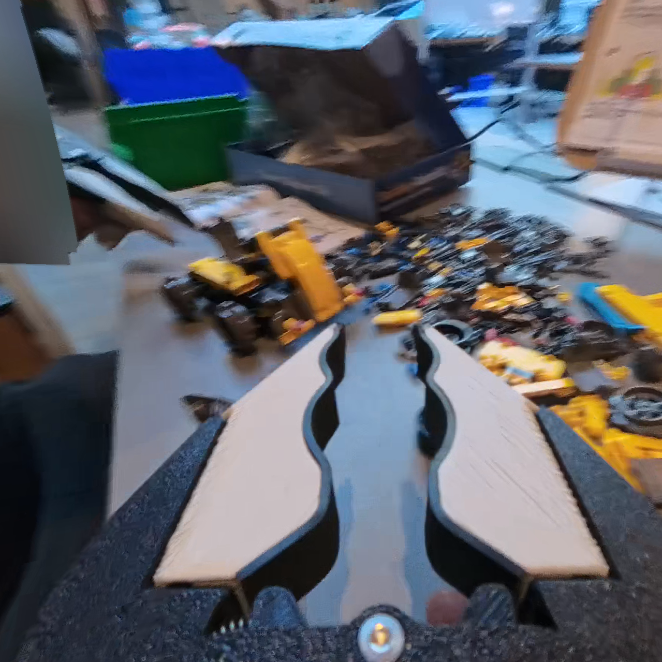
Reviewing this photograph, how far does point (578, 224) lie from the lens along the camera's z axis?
49.3 cm

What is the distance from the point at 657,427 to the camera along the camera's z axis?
0.682ft

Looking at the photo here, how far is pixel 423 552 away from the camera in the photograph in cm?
18.5

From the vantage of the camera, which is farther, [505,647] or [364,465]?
[364,465]

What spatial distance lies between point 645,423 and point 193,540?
0.813 ft

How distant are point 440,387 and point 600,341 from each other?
24.3 cm

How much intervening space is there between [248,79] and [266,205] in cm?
19.6

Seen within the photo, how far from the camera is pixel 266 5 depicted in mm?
1734

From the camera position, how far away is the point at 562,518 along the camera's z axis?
0.209 feet

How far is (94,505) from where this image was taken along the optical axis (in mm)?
342

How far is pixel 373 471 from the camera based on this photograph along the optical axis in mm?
228

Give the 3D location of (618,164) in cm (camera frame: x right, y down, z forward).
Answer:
(33.1, -18.8, 45.6)

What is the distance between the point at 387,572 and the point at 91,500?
0.891 feet

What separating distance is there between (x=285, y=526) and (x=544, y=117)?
5.95 meters

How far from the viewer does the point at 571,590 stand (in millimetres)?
53

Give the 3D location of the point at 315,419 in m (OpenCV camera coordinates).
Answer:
(-0.003, 0.021, 0.095)

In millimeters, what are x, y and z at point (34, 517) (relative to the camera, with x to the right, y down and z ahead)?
(-223, 146, 341)

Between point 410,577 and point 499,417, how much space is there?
0.13 metres

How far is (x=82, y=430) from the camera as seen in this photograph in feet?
1.36
